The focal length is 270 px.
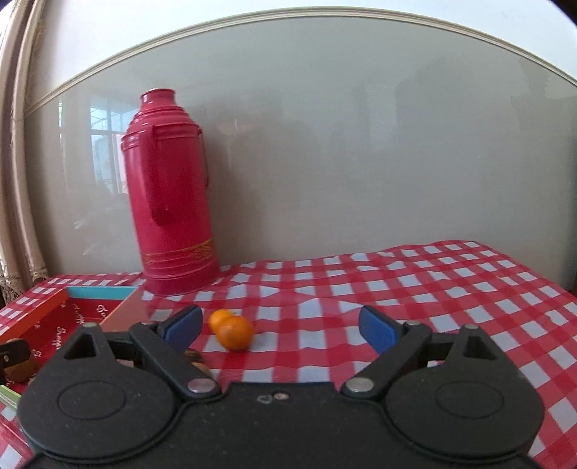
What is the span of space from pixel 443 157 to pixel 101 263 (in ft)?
2.888

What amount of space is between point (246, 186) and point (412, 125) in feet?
1.236

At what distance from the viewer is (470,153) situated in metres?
0.482

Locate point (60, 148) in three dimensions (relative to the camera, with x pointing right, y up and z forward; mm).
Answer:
(-617, 270, 520)

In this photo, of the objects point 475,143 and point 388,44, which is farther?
point 475,143

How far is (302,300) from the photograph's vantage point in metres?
0.373

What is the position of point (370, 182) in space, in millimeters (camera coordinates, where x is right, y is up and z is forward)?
(181, 128, 519)

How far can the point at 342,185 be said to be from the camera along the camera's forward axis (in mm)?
524

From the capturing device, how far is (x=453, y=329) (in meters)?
0.256

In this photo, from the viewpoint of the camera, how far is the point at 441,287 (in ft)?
1.149

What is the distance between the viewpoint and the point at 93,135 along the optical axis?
51.1 centimetres

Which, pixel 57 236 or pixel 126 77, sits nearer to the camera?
pixel 126 77

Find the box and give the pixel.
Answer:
(43, 307)

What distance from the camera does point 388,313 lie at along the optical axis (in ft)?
1.012

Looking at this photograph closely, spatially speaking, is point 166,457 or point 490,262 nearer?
point 166,457

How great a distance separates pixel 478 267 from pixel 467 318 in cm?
17.7

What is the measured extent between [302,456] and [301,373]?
0.723 ft

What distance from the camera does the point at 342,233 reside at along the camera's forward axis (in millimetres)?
550
